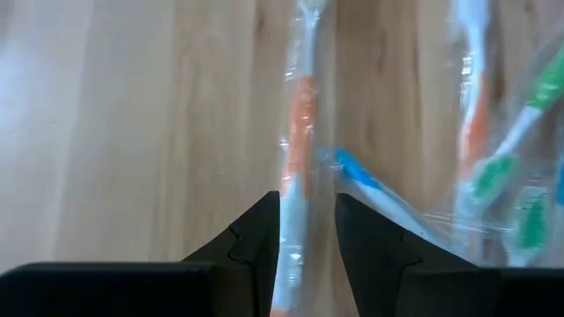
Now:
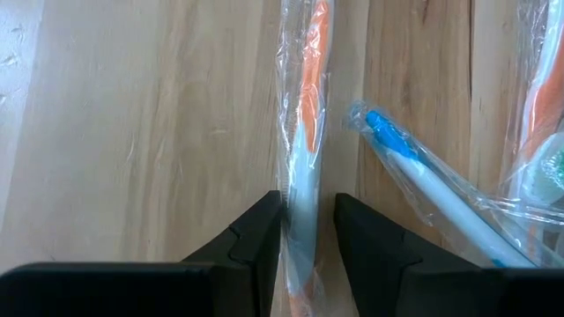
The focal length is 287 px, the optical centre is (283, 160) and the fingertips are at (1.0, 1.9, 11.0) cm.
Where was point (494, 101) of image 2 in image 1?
[438, 137]
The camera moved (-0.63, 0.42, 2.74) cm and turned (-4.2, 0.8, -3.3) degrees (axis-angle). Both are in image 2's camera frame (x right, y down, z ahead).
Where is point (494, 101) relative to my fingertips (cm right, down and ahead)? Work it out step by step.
Same point in image 1: (438, 137)
Lens distortion: small
Without the rotation = (438, 137) rotated by (4.2, -0.8, 3.3) degrees = (436, 125)
Parallax in x = 436 - 494 = -58 px
Pixels from centre = 436 - 283 = 153 px
Depth = (focal length * move right - pixels from centre * move ahead) / parallax = (287 * (-0.63) - 153 * 2.74) / (-58) = (-180.81 - 419.22) / (-58) = -600.03 / (-58) = 10.3 cm
Right of the camera ≈ 7.7 cm
Down from the camera ≈ -2.2 cm
Offset = (right, down, depth) - fingertips = (7.7, -2.2, 10.3) - (1.0, 1.9, 11.0) = (6.7, -4.1, -0.7) cm
Between the fingers? no
